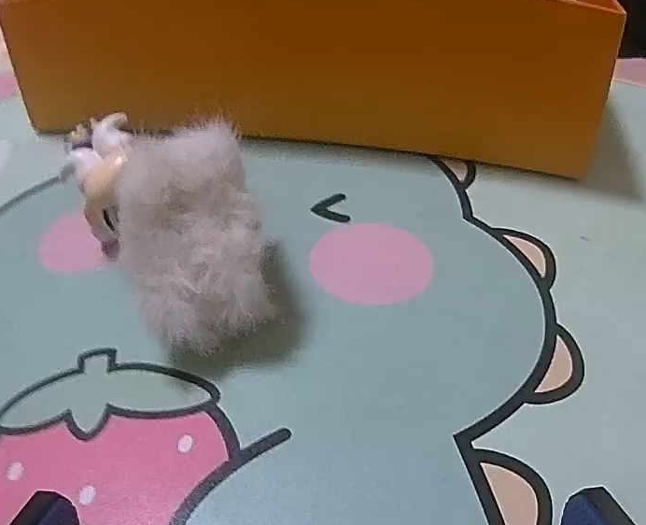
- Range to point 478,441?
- 12.3 centimeters
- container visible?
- yes
